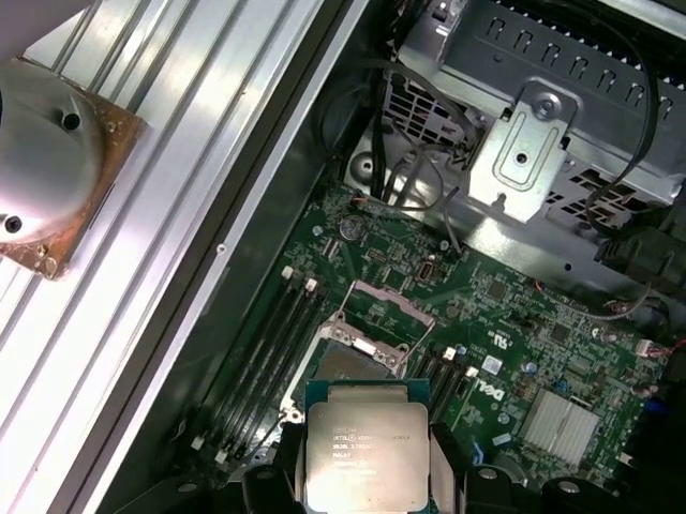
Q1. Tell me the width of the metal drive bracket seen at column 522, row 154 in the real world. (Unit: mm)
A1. 47 mm

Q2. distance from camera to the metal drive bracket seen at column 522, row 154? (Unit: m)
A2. 0.257 m

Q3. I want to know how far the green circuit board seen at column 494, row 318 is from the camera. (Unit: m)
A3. 0.330 m

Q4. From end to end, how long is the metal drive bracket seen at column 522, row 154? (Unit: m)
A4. 0.082 m

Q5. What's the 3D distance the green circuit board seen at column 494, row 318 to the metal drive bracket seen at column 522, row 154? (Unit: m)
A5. 0.132 m

